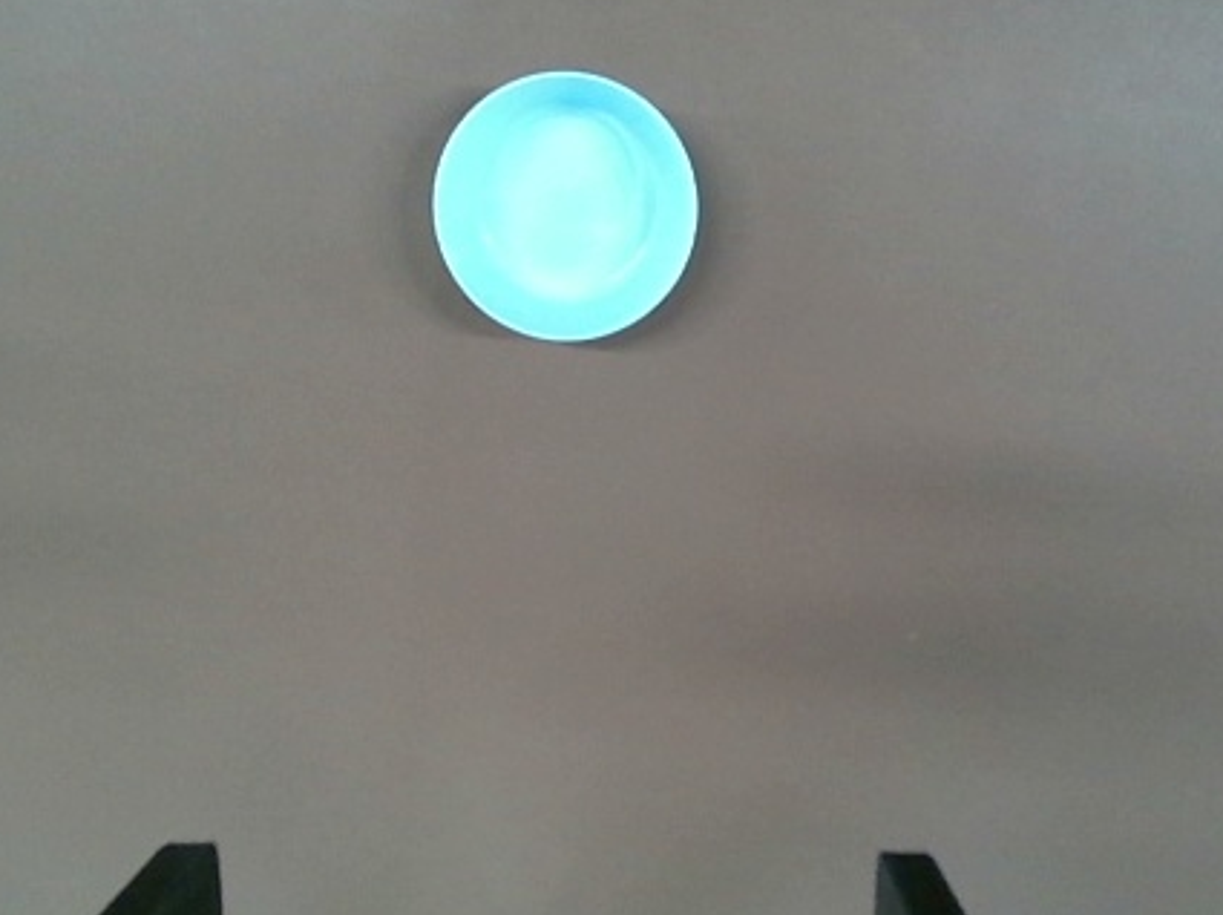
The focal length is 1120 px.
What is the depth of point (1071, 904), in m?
0.674
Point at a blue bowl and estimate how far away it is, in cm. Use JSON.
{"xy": [562, 191], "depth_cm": 54.6}
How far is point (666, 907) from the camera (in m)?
0.664
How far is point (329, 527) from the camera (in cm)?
59.1
